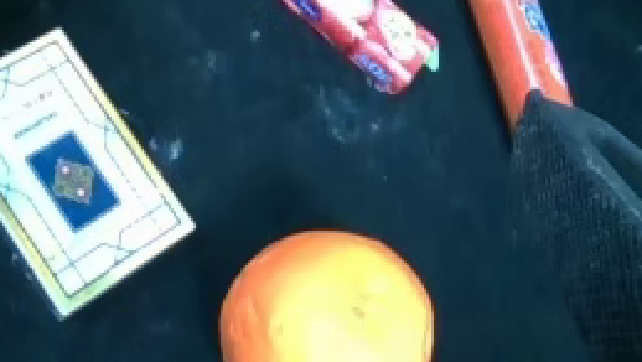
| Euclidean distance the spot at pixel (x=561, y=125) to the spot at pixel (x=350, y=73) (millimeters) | 252 |
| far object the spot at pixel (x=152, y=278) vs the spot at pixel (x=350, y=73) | spot at pixel (x=350, y=73) |
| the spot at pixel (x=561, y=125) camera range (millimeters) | 118 |
